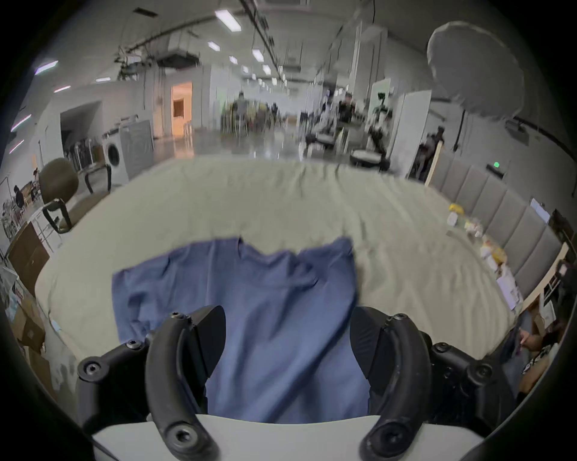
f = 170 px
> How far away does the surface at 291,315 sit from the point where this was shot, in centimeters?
Maybe 23.8 cm.
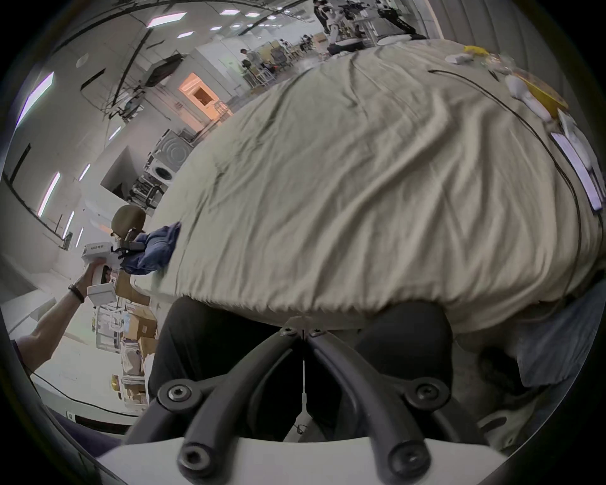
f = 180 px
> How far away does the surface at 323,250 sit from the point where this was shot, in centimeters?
Maybe 18.7 cm.
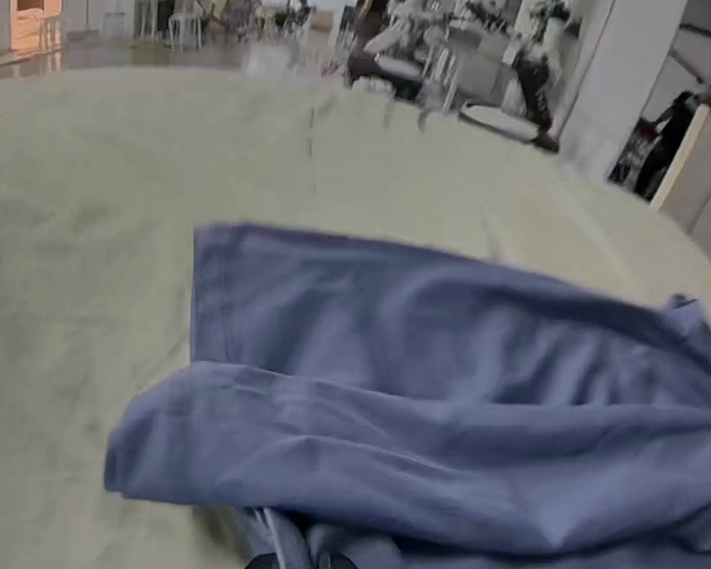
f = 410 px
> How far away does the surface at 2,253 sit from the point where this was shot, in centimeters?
Maybe 21.6 cm.
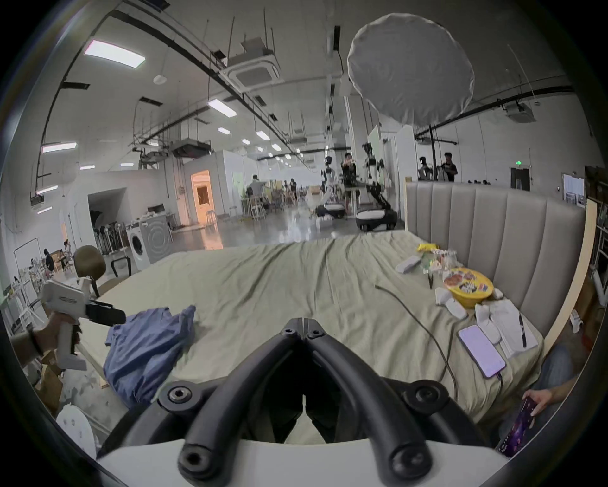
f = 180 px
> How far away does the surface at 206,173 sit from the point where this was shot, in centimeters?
Maybe 648.6 cm.
